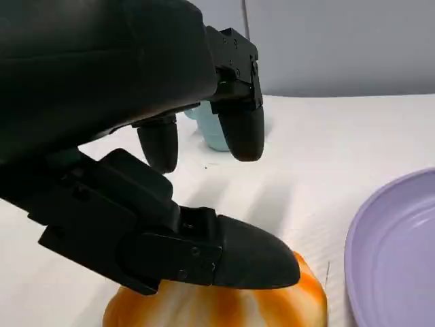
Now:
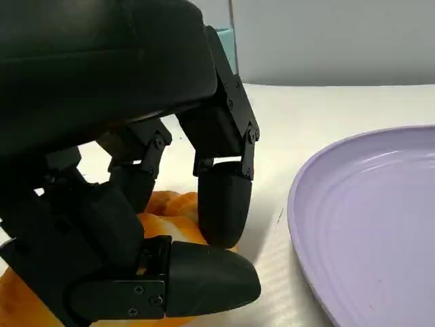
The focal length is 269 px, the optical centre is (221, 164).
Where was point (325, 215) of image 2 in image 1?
[383, 278]
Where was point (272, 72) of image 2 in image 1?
[291, 83]
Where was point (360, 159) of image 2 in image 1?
[411, 203]
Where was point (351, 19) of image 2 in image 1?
[375, 27]
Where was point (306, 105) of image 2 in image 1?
[333, 123]
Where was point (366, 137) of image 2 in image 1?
[415, 179]
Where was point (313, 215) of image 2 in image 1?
[371, 281]
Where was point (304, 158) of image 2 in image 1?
[342, 194]
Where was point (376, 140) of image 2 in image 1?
[427, 181]
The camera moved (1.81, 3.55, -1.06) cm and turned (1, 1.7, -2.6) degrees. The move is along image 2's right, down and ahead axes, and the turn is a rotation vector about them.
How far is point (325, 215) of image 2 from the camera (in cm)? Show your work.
Same point in image 1: (383, 278)
Lens distortion: small
With the camera's turn undone = (383, 278) rotated by (-1, -1.7, 2.6) degrees = (368, 289)
Disparity in y = 289 − 215 = 74 px
Pixels from centre = 289 − 164 = 125 px
Depth = (focal length × move down − pixels from centre × move ahead) / disparity = (269 × 3.55 − 125 × (-1.06)) / 74 = (954.95 − (-132.5)) / 74 = 1087.45 / 74 = 14.7 cm
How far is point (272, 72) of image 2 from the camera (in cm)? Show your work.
Same point in image 1: (291, 83)
Lens distortion: small
With the camera's turn undone = (291, 83) rotated by (-1, -1.7, 2.6) degrees = (286, 92)
Disparity in y = 92 − 72 = 20 px
Pixels from centre = 92 − 164 = -72 px
Depth = (focal length × move down − pixels from centre × move ahead) / disparity = (269 × 3.55 − (-72) × (-1.06)) / 20 = (954.95 − 76.32) / 20 = 878.63 / 20 = 43.9 cm
